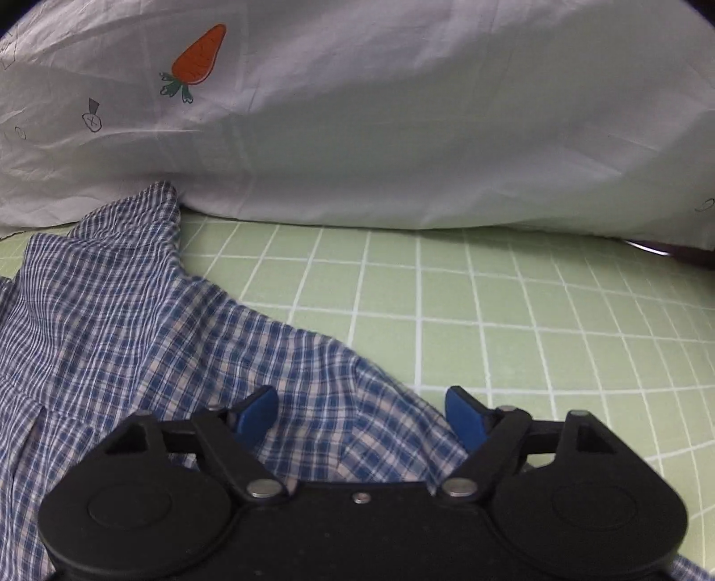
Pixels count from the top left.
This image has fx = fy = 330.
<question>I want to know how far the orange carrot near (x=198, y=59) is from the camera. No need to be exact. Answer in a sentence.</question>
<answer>From the viewpoint of this photo, the orange carrot near (x=198, y=59) is 6 inches away.</answer>
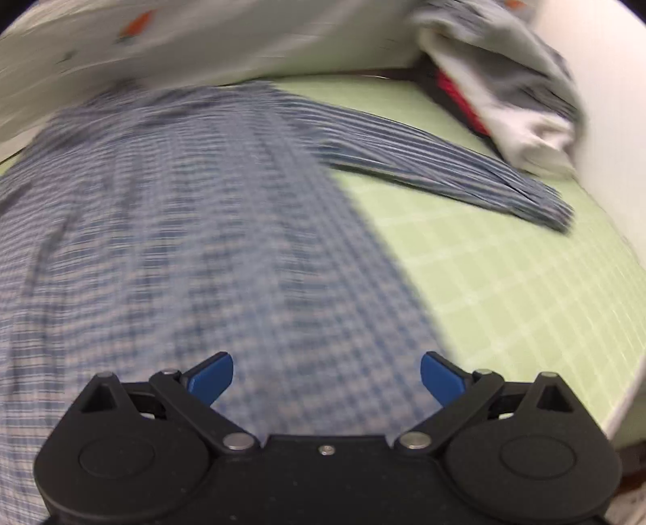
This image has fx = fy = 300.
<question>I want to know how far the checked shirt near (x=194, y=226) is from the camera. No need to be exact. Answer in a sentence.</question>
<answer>From the viewpoint of this photo, the checked shirt near (x=194, y=226) is 9 inches away.</answer>
